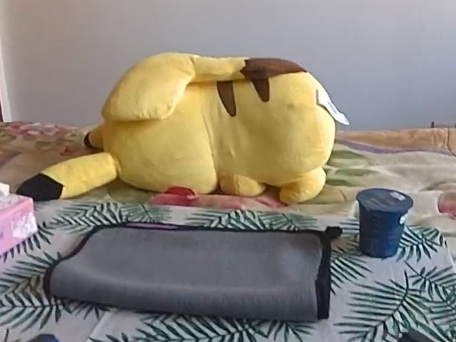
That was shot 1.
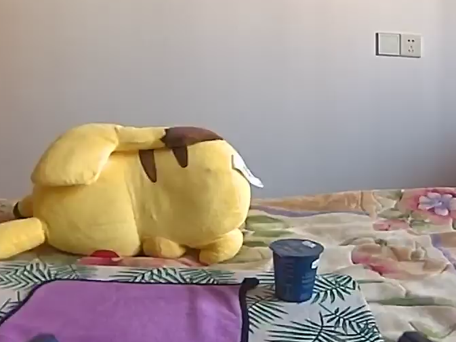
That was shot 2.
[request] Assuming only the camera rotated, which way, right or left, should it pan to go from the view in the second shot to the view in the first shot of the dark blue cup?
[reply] Left.
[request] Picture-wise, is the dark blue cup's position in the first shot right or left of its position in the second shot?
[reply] Right.
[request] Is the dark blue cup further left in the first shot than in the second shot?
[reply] No.
